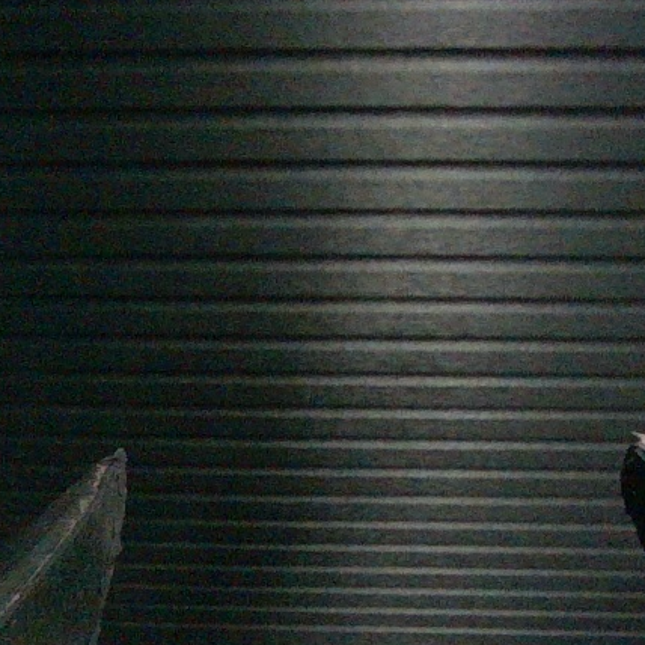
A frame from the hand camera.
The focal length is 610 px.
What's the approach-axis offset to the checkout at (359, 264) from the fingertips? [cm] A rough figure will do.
19 cm.

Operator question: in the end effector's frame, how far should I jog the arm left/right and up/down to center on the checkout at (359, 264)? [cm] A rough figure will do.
Right: 1 cm; down: 5 cm.

